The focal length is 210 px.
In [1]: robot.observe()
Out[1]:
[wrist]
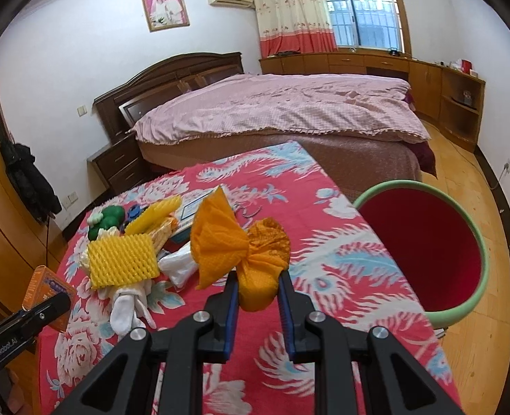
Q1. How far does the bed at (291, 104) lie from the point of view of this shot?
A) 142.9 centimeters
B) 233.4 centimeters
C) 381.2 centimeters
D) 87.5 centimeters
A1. D

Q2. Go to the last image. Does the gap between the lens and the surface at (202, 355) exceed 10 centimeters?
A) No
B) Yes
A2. A

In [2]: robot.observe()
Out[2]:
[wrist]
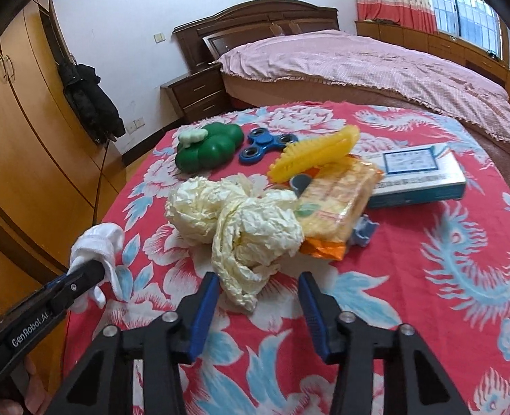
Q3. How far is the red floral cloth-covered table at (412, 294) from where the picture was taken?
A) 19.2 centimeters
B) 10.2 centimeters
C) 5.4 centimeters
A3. B

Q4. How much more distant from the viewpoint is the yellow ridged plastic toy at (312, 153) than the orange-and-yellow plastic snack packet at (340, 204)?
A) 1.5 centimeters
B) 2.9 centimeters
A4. B

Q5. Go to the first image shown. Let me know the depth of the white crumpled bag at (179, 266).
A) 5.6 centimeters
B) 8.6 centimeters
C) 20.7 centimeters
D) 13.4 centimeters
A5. C

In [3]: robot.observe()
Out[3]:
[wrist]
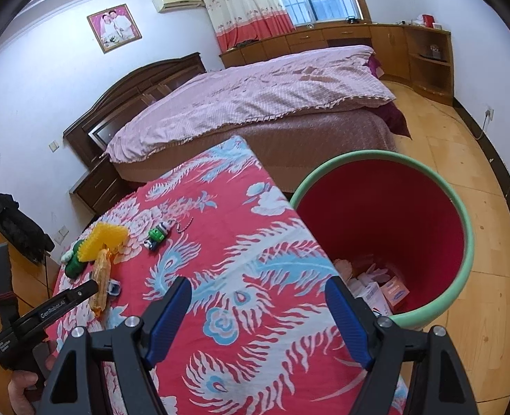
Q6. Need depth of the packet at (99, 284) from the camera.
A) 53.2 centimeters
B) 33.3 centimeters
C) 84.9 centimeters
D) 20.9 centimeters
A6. D

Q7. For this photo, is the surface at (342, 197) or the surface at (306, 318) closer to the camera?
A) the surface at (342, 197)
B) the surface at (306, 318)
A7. B

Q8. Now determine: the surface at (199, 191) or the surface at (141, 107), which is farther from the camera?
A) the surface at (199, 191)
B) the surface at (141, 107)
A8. B

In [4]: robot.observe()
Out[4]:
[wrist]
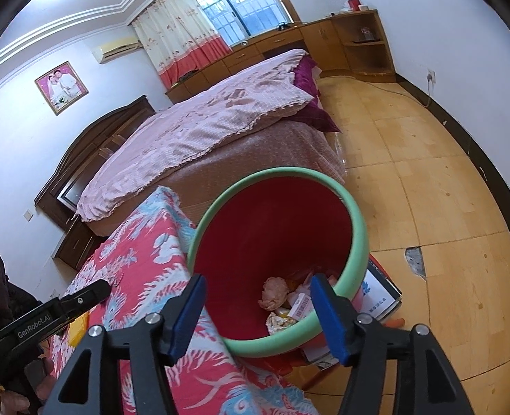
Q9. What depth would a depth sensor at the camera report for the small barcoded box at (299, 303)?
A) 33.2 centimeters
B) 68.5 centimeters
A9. A

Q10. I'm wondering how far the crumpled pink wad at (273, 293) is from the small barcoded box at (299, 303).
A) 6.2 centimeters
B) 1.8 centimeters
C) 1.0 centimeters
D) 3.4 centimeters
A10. A

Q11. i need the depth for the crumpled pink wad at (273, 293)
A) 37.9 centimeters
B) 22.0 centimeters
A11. A

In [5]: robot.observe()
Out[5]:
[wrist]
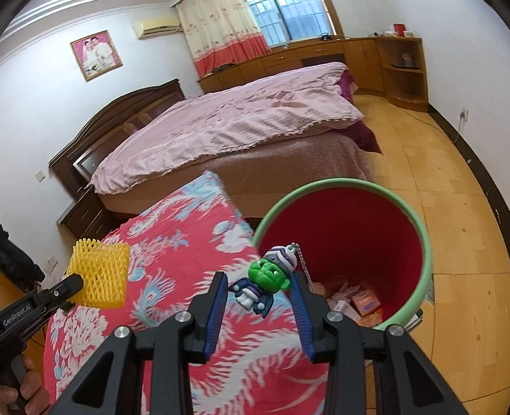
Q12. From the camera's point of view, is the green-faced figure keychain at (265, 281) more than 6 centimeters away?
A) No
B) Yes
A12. B

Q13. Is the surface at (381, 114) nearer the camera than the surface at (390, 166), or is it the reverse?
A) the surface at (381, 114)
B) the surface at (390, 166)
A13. B

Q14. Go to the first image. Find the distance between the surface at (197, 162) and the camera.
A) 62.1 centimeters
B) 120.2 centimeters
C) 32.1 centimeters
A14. B

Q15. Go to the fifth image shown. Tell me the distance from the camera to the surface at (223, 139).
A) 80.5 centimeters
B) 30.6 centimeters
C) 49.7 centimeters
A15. A

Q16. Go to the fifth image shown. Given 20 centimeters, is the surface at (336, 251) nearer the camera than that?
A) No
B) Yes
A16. A

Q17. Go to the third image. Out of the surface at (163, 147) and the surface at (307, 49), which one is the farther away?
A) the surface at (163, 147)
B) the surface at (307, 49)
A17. B

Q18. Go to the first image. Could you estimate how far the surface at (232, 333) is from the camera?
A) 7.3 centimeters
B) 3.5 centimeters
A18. A

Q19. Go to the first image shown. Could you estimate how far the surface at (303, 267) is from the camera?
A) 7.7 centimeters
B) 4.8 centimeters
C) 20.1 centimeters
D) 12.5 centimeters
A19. C

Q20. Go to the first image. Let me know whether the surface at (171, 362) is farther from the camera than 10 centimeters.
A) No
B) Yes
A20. A

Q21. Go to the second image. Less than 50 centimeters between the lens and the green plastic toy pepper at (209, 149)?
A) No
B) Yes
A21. B

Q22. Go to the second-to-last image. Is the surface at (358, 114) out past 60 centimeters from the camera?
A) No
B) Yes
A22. B

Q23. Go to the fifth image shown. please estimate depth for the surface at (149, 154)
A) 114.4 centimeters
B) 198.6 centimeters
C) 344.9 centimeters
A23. A

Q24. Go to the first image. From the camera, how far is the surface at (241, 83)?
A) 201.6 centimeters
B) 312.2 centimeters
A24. A

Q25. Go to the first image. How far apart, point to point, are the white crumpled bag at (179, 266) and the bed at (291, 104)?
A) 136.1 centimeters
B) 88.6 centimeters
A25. B

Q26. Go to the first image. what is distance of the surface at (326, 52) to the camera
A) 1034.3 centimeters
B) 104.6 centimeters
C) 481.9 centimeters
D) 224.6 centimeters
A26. D

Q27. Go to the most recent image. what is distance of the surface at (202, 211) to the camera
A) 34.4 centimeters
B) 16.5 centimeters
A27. A

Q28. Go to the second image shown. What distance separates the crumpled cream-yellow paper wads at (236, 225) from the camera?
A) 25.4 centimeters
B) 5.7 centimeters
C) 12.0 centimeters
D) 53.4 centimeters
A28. C

